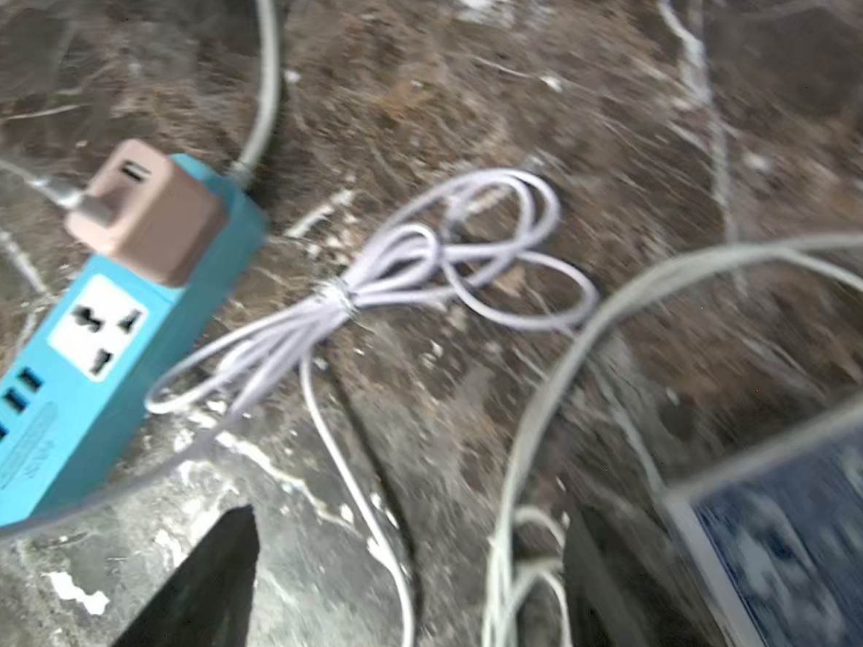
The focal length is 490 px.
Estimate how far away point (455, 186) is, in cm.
24.1
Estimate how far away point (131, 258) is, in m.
0.181
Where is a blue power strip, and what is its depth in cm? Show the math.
Pixel: (40, 445)
Edges: (53, 310), (152, 383)
Span in pixels = sqrt((152 - 53)**2 + (383 - 310)**2) = 123 px
True span ~ 5.3 cm
Depth = focal length * true span / span in pixels = 490 * 5.3 / 123 = 21.1 cm
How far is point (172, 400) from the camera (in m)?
0.230
